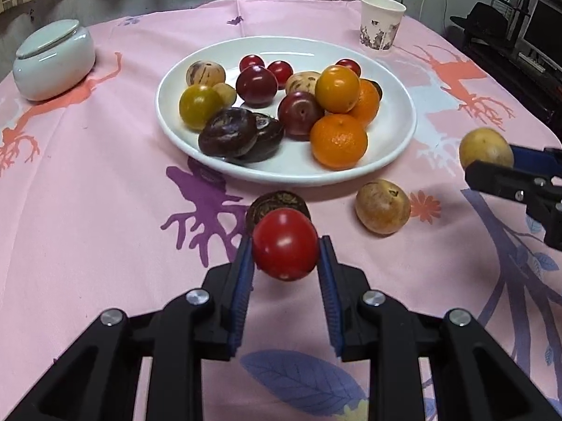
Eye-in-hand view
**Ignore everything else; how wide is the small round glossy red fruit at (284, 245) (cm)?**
My estimate is 3 centimeters.

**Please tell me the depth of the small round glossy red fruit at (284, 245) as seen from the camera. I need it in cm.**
About 11 centimeters.

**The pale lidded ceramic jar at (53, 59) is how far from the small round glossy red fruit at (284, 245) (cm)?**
Approximately 38 centimeters.

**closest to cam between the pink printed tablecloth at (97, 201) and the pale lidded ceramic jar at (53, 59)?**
The pink printed tablecloth, it seems.

